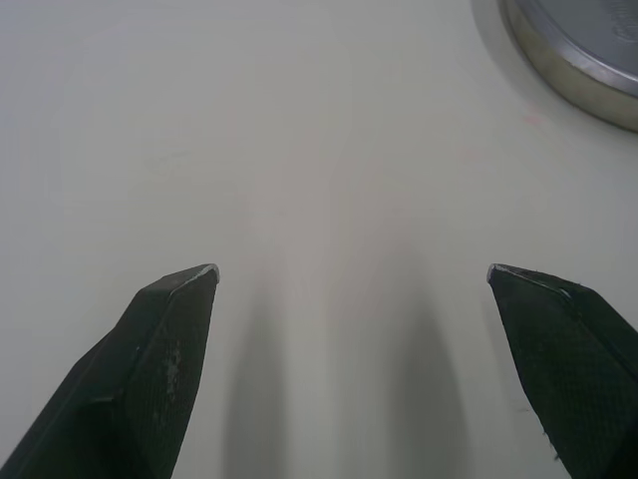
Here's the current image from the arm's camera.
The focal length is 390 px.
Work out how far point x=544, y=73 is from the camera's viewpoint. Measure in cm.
16.9
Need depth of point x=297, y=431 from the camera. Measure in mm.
113
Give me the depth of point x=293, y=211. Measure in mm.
147
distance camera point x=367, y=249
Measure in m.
0.138
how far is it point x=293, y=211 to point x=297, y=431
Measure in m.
0.075
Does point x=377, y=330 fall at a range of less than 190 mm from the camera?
Yes.
